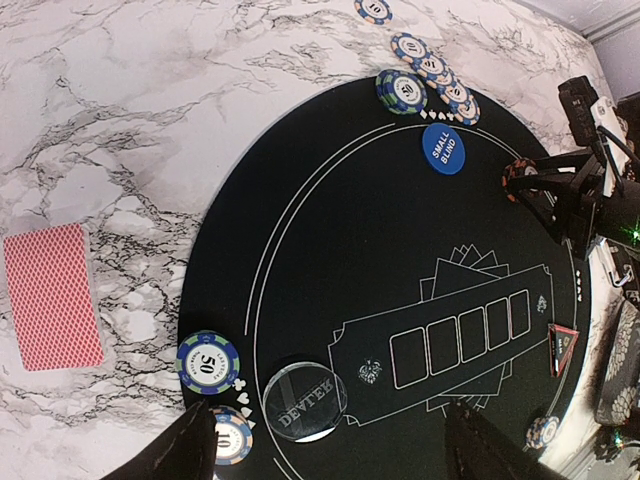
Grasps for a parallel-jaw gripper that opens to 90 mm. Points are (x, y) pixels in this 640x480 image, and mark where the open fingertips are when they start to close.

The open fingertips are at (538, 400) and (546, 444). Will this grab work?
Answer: Yes

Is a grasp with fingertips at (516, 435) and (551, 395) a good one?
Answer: No

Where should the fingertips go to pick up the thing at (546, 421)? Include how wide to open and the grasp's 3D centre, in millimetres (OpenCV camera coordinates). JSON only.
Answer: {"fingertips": [[526, 454], [549, 405]], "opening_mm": 66, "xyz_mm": [254, 219, 308]}

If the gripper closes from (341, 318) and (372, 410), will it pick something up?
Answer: No

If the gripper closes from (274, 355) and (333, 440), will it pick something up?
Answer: Yes

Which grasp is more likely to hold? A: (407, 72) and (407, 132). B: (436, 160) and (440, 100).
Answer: A

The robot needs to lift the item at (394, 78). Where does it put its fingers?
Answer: [[368, 67], [421, 125]]

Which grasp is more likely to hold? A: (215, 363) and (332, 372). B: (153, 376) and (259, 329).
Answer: B

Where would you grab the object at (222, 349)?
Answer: [[163, 354], [252, 361]]

